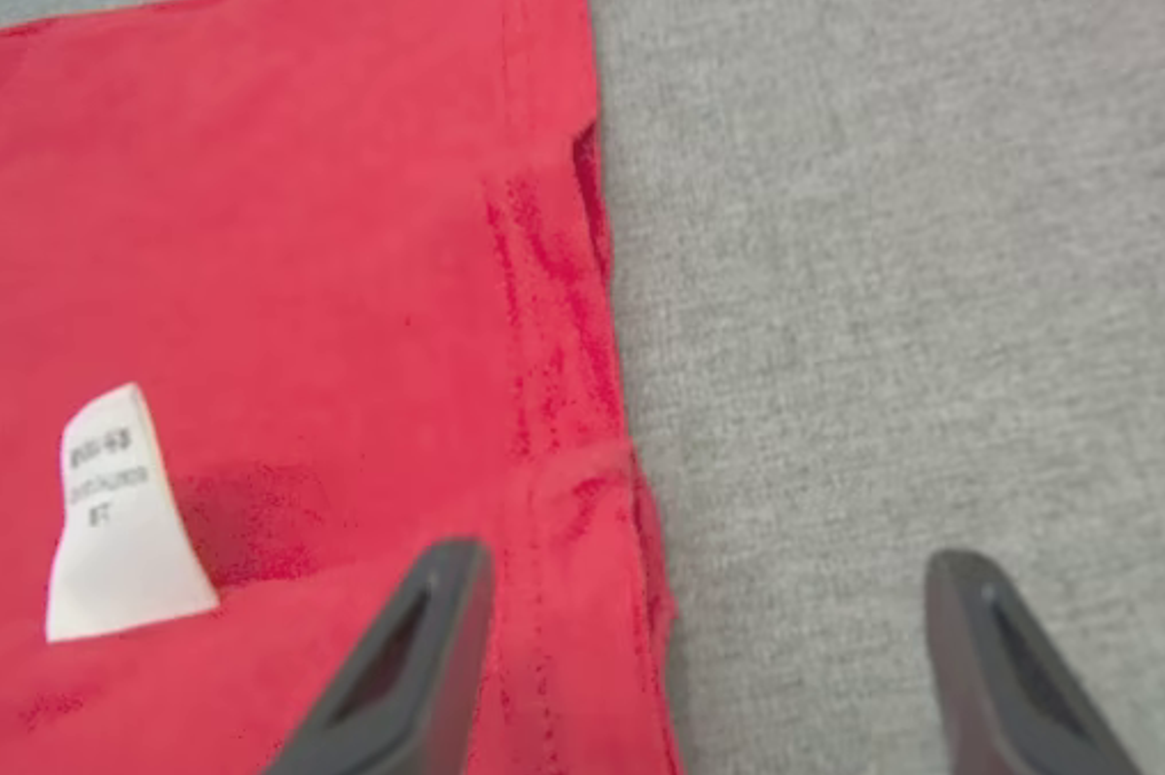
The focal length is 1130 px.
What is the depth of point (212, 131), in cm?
21.6
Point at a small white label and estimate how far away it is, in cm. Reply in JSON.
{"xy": [115, 517], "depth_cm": 14.9}
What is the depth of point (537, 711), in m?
0.134
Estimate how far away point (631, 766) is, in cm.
13.0
